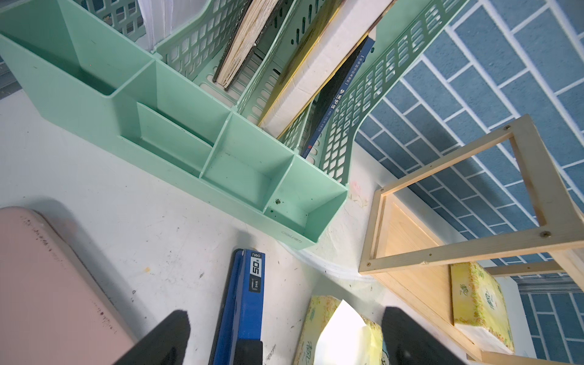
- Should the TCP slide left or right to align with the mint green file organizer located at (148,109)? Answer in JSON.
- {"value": "left"}
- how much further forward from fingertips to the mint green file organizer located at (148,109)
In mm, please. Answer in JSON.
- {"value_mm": 152}
